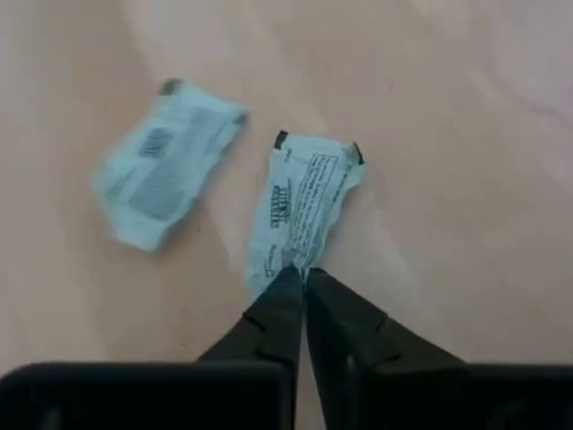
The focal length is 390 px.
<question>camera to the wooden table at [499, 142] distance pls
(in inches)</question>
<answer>The depth is 4.7 inches.</answer>
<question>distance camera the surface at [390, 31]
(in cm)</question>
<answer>Approximately 13.6 centimetres.</answer>
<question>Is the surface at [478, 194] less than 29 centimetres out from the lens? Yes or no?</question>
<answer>yes</answer>
